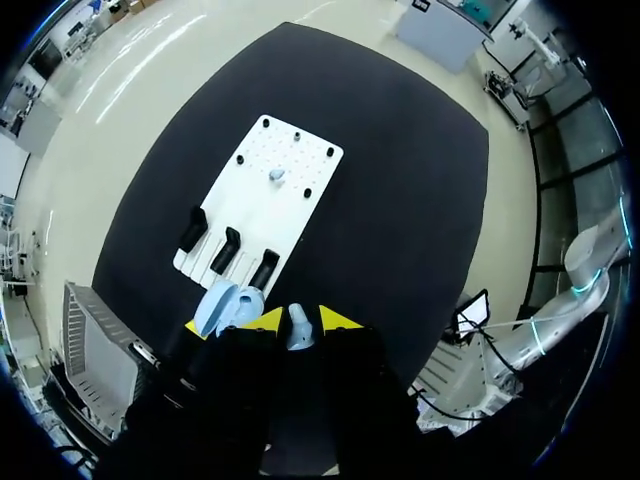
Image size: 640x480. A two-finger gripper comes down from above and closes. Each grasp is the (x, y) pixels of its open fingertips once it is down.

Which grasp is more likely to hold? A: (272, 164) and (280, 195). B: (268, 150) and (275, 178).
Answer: A

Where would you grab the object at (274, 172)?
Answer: [[259, 188], [297, 170]]

